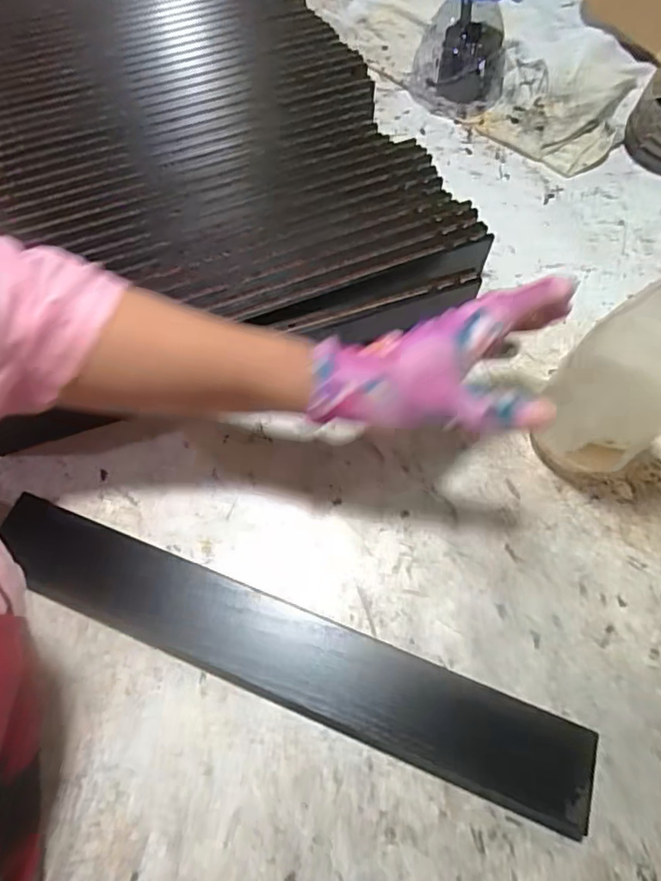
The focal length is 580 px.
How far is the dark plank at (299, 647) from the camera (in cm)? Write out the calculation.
Endpoints: (3, 522), (592, 789)
Real size ≈ 39.9 cm
Size in the image = √((592 − 3)² + (789 − 522)²) = 647 px
Distance = focal length × real size ÷ size in the image = 580 × 39.9 ÷ 647 = 35.8 cm
